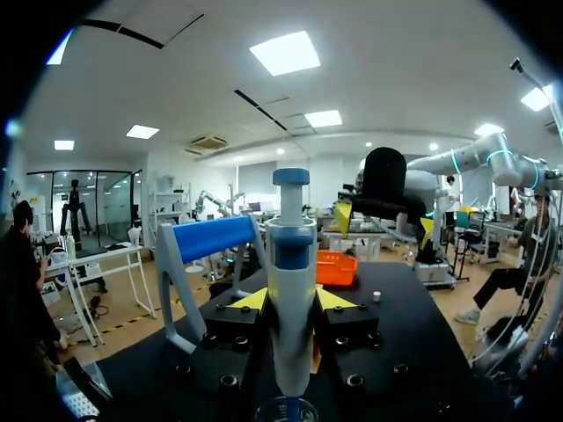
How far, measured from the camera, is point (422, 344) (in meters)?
0.260

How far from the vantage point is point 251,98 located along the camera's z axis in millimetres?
2260

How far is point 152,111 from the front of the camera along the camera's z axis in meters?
1.934

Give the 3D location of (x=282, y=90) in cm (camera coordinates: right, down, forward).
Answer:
(-10.8, -179.4, 212.3)

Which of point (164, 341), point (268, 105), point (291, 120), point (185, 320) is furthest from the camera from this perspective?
point (291, 120)

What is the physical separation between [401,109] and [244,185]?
18.117 feet

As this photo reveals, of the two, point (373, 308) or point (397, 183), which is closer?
point (397, 183)

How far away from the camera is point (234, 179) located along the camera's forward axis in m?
6.662

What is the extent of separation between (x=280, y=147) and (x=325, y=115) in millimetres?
1906

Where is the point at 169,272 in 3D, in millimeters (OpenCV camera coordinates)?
(-196, 84, 248)

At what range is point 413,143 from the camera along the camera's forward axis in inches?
142.45

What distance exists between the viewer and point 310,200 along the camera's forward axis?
5691 mm

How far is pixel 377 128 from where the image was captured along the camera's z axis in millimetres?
3337

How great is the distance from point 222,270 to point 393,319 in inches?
113.49

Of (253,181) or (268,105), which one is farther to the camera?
(253,181)

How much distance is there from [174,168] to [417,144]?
21.025ft

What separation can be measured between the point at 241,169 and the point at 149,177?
3.468m

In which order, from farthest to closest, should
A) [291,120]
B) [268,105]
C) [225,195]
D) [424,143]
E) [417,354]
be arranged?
[225,195]
[424,143]
[291,120]
[268,105]
[417,354]

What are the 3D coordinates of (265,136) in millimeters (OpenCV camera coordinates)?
(-584, -1922, 3974)

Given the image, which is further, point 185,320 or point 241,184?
point 241,184

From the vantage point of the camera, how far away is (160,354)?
24.1 centimetres

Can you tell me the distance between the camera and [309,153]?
5180 millimetres

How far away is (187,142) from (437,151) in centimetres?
656.7
